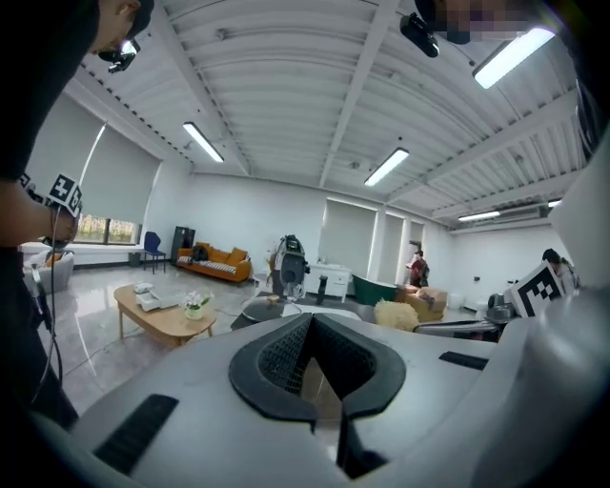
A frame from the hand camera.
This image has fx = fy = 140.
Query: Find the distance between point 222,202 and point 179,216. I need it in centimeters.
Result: 139.0 centimeters
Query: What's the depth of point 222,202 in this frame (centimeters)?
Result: 340.0 centimeters
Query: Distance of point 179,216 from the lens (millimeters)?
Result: 3199 millimeters
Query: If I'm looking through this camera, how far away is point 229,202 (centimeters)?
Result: 342.1 centimeters
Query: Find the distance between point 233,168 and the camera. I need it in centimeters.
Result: 332.5 centimeters
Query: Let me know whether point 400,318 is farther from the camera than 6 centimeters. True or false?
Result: True
